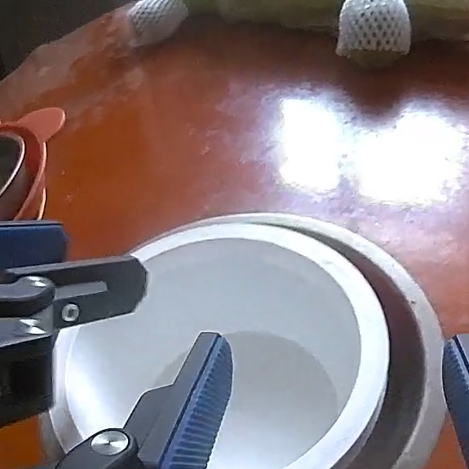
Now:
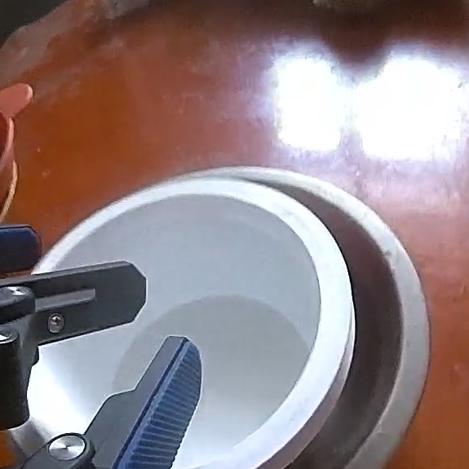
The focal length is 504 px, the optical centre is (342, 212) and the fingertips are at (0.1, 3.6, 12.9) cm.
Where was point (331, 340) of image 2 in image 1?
[369, 382]
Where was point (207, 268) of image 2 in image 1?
[244, 307]
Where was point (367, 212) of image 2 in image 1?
[393, 262]
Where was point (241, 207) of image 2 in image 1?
[280, 253]
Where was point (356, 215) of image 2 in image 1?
[383, 265]
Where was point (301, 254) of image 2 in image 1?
[338, 300]
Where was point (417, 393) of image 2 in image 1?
[441, 429]
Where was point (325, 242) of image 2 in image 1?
[363, 291]
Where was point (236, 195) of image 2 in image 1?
[275, 241]
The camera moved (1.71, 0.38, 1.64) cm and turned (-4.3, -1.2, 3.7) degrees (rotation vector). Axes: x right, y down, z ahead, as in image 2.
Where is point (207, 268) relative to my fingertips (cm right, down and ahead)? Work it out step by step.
Match in image 1: (244, 307)
Lens distortion: small
Corrected for the turn = (244, 307) rotated by (4.3, 1.2, -3.7) degrees = (261, 274)
Parallax in x = 261 - 207 = 54 px
Pixels from centre = 261 - 342 = -81 px
Depth = (focal length * move right - pixels from centre * move ahead) / parallax = (504 * 1.71 - (-81) * 1.64) / 54 = (861.84 - (-132.84)) / 54 = 994.68 / 54 = 18.4 cm
Right of the camera ≈ -5.1 cm
Down from the camera ≈ 2.1 cm
From the fingertips = (right, down, depth) - fingertips = (-5.1, 2.1, 18.4) - (0.1, 3.6, 12.9) = (-5.2, -1.5, 5.5) cm
Between the fingers? no
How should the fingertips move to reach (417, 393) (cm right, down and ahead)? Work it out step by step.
Match in image 1: (441, 429)
Lens distortion: too large to triangulate
Depth by eye ≈ 12.7 cm
Right of the camera ≈ 2.0 cm
Down from the camera ≈ 4.8 cm
From the fingertips = (right, down, depth) - fingertips = (2.0, 4.8, 12.7) - (0.1, 3.6, 12.9) = (1.9, 1.2, -0.2) cm
Between the fingers? maybe
